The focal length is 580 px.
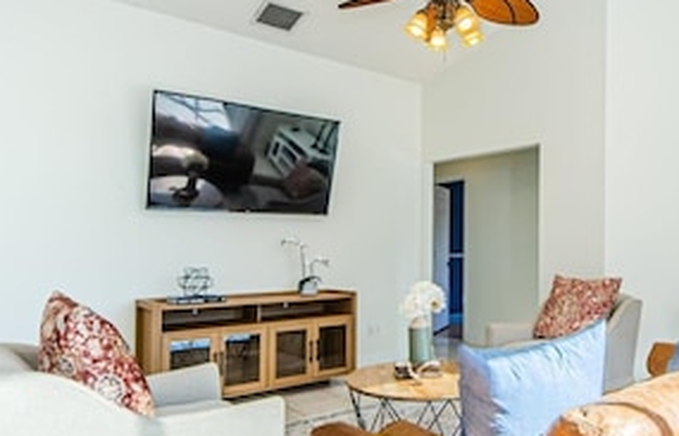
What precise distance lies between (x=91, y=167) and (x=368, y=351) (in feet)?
8.81

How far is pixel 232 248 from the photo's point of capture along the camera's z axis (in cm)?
480

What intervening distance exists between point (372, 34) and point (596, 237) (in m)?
2.44

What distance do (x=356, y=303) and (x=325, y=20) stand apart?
7.39 ft

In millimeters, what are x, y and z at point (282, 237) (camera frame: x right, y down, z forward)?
(-422, 192, 5026)

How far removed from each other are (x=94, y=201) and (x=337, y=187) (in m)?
1.93

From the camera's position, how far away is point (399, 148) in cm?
568

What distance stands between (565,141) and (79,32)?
3.47 meters

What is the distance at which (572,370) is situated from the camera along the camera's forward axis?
145 centimetres

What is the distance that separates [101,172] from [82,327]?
2.56 metres

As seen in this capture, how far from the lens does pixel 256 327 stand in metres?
4.34

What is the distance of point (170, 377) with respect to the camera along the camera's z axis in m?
2.79

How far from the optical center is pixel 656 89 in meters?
3.96

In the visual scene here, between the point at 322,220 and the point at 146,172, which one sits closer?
the point at 146,172

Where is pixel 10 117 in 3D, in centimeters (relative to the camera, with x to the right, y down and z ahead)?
(-194, -57, 402)

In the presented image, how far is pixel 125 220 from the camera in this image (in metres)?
4.38

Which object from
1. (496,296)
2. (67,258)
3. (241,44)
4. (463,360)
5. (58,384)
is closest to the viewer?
(463,360)

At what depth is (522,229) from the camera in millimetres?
6194

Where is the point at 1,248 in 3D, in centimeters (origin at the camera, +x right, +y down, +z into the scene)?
(-200, 23, 394)

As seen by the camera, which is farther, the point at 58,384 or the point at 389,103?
the point at 389,103

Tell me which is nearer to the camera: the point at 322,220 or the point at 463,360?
the point at 463,360

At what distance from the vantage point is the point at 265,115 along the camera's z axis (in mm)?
4724

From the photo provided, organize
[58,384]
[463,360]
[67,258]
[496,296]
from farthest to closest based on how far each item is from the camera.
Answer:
[496,296] → [67,258] → [58,384] → [463,360]
